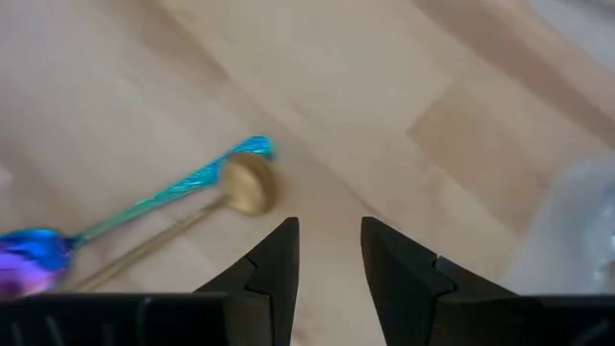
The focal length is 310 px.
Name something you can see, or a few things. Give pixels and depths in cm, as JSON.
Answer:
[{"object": "teal handle", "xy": [183, 187], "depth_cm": 19.3}, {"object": "gold spoon", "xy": [248, 185], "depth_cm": 18.3}, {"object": "purple-blue bowl", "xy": [23, 255], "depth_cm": 17.9}]

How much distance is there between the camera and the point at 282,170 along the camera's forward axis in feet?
0.63

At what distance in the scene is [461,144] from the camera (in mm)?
192

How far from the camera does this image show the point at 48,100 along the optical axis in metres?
0.20

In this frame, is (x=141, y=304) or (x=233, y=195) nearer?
(x=141, y=304)

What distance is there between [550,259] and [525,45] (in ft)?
0.43

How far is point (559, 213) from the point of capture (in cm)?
19.0

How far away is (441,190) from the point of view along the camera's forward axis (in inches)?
7.54

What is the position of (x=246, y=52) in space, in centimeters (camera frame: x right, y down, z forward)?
(-3.7, -7.6, 19.4)

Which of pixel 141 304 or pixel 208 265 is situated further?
pixel 208 265

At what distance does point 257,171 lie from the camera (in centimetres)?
18.1

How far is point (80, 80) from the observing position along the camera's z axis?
0.20 m

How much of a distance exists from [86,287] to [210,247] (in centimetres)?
8.2

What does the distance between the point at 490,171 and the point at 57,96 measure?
0.902 feet

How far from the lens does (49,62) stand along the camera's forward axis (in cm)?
19.6

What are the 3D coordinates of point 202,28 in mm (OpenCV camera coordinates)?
(-64, -92, 195)

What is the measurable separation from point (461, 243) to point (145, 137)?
0.677 ft
